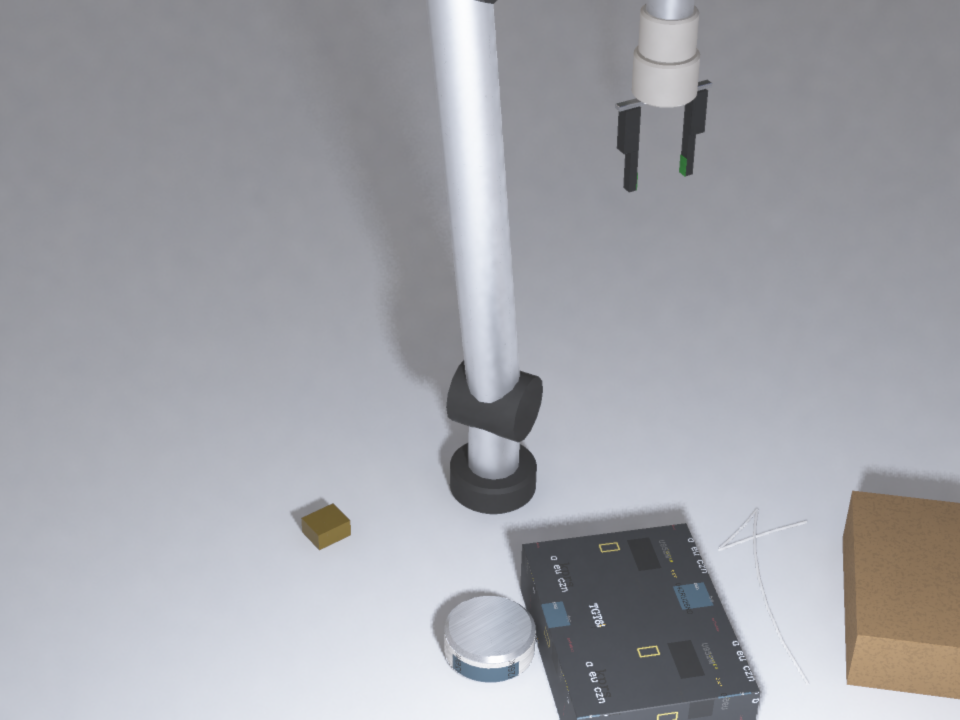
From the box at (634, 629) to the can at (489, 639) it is thirteen centimetres.
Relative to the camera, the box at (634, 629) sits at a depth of one hundred forty-four centimetres.
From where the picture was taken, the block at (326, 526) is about one hundred sixty-one centimetres away.
